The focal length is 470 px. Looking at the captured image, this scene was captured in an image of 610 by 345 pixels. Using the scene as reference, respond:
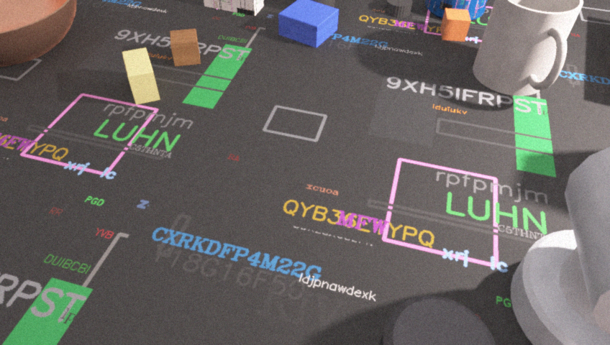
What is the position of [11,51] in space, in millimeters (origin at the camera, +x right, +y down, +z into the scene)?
(-335, -138, 537)

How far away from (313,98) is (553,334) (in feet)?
1.132

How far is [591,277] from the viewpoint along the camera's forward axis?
0.945 ft

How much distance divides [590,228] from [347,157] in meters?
0.240

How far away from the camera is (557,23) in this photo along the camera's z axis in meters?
0.501

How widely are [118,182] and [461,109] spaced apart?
15.16 inches

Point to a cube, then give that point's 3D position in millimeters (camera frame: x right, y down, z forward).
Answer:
(185,47), at (-148, -154, 580)

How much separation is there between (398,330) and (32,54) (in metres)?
0.549

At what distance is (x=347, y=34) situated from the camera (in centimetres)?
66.0

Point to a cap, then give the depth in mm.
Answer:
(398, 8), 684 mm

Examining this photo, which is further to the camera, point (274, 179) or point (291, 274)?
point (274, 179)

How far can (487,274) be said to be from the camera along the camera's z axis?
0.396 m

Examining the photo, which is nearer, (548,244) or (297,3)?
(548,244)

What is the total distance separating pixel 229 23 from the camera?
0.673 metres

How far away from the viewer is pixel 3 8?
2.113ft

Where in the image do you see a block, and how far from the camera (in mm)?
(140, 75), 518 mm

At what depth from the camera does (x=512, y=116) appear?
54.2cm

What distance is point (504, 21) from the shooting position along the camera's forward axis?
1.720 ft

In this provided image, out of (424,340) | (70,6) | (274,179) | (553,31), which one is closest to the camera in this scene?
(424,340)

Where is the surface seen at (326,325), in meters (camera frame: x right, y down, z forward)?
(0.017, 0.118, 0.362)
